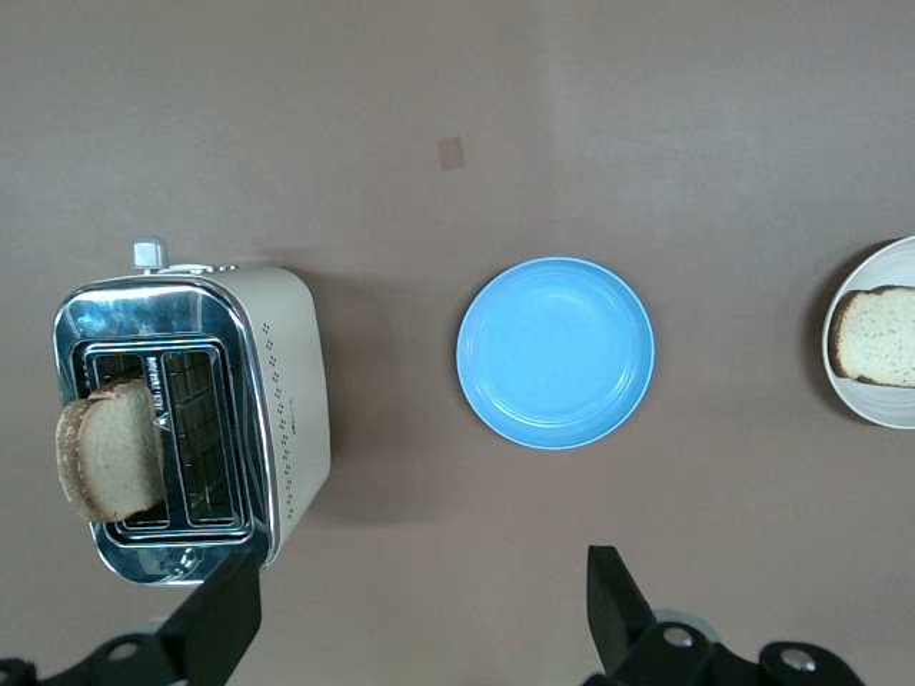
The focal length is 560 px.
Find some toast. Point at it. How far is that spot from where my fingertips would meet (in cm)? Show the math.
Where the fingertips would meet: pixel (427, 558), depth ≈ 16.4 cm
Toast: pixel (112, 449), depth ≈ 39.6 cm
Forward = object depth − fingertip depth = 39.6 − 16.4 = 23.2 cm
Right of the fingertips ≈ -24.2 cm
Down from the fingertips ≈ 1.0 cm
Total distance = √(forward² + right² + down²) = √(23.2² + (-24.2)² + 1.0²) = 33.5 cm
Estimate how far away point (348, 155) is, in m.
0.550
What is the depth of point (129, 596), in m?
0.651
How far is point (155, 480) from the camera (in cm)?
42.9
